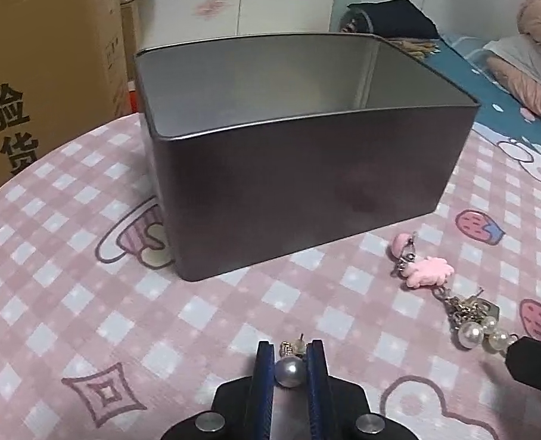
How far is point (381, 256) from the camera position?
16.7 cm

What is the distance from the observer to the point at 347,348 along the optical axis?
0.132 m

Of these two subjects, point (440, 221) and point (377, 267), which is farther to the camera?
point (440, 221)

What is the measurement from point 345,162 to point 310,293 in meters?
0.055

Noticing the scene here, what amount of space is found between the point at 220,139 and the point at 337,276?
3.20 inches

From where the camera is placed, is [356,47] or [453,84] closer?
[453,84]

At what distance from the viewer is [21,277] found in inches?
5.75

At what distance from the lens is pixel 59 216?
0.175 meters

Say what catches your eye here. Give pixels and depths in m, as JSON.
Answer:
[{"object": "cardboard box", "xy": [16, 80], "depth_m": 0.576}, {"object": "pearl earring", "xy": [289, 371], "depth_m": 0.120}, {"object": "open grey tin", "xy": [304, 194], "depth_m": 0.141}]

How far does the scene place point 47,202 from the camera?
7.20 inches

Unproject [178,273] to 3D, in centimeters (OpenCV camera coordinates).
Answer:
(-3.9, 2.2, 15.1)

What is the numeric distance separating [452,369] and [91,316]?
0.488ft

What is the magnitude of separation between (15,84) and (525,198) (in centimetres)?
82.8

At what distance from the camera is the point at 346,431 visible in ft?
0.243

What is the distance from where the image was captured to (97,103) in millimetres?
684

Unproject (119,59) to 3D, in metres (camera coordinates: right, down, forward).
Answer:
(-0.383, -0.413, 0.818)

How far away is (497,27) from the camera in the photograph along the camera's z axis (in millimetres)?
1470

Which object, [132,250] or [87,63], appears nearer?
[132,250]
